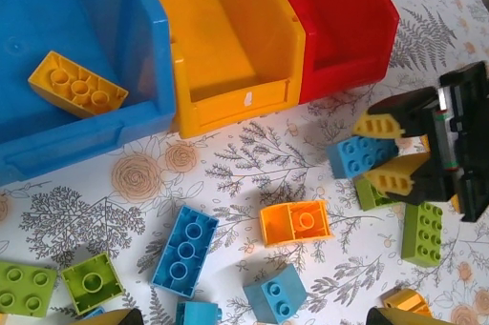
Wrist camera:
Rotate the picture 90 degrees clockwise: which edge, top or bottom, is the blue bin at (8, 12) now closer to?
top
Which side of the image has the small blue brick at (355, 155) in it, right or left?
right
